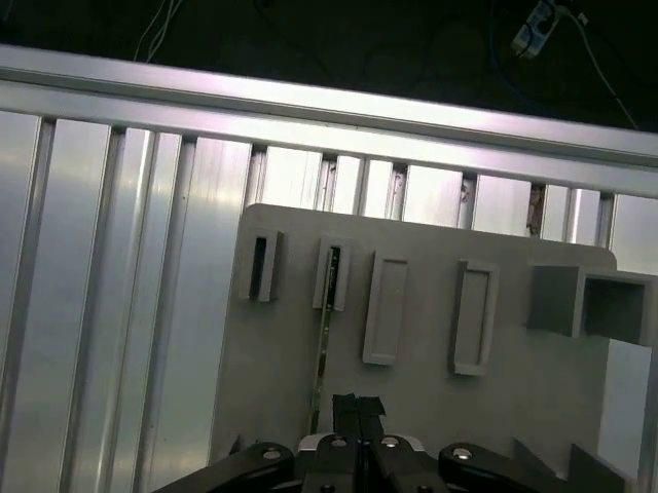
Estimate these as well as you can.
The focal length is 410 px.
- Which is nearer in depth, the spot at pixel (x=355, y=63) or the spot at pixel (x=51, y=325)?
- the spot at pixel (x=51, y=325)
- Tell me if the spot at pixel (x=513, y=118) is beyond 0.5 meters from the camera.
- no
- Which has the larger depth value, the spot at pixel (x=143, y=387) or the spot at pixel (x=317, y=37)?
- the spot at pixel (x=317, y=37)
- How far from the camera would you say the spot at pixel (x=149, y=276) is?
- 0.227 meters
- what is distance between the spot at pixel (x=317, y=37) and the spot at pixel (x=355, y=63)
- 0.122 meters
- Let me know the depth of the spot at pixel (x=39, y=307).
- 0.224 meters
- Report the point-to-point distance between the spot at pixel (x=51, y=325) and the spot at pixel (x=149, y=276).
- 0.060 meters
